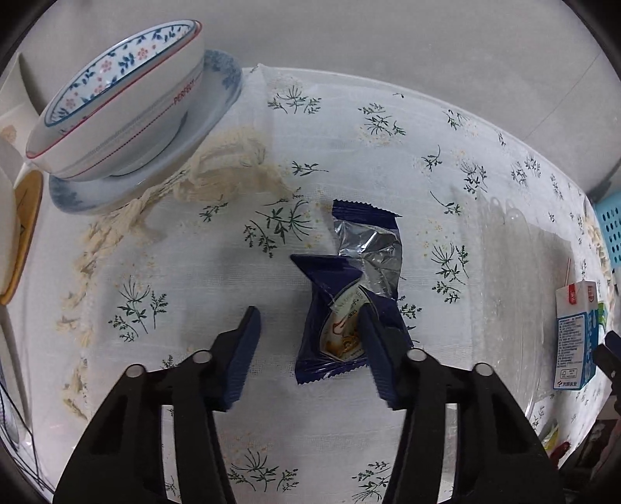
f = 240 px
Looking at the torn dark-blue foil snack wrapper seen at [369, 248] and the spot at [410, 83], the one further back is the spot at [410, 83].
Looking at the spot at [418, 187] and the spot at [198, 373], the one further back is the spot at [418, 187].
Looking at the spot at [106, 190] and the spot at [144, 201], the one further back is the spot at [106, 190].
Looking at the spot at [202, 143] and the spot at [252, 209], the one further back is the spot at [252, 209].
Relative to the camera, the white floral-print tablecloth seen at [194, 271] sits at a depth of 129 mm.
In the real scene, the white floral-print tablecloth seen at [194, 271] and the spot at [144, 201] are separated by 51 mm, point to point.
